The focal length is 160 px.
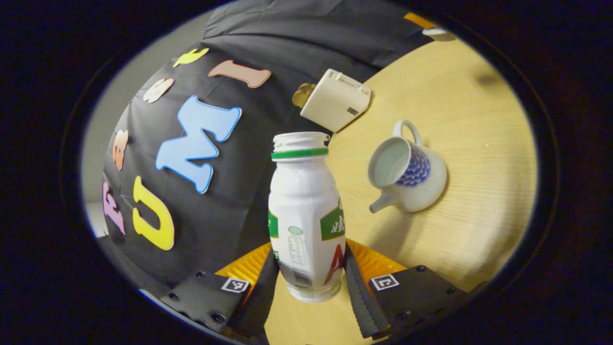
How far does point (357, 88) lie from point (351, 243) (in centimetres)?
46.0

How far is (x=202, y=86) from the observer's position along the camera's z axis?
491 millimetres

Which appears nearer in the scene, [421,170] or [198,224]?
[421,170]

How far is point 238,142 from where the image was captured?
0.528 m

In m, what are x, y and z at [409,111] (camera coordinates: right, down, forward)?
(0.200, -0.138, 0.227)

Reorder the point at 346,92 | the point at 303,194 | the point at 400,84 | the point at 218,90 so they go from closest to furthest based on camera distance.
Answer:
1. the point at 303,194
2. the point at 400,84
3. the point at 346,92
4. the point at 218,90

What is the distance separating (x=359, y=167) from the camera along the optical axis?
1.127ft

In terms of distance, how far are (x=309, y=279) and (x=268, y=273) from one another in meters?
0.034

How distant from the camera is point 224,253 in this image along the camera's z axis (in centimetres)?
49.1

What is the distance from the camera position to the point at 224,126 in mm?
503

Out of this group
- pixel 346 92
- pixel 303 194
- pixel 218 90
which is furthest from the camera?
pixel 218 90

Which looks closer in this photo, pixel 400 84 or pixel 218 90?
pixel 400 84

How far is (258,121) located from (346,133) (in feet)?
1.091

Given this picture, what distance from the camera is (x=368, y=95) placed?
0.391 meters

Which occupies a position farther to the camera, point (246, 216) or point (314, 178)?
point (246, 216)

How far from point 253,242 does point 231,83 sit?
784mm

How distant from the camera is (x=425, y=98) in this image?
0.185 metres

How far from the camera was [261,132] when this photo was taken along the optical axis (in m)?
0.541

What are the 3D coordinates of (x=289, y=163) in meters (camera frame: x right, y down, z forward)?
(-0.010, -0.008, 0.091)

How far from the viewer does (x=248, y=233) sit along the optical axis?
0.523 m

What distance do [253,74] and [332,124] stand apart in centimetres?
46.0

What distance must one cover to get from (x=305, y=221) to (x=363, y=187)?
0.233m

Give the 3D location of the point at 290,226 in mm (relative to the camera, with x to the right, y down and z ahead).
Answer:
(-10, 37, 90)
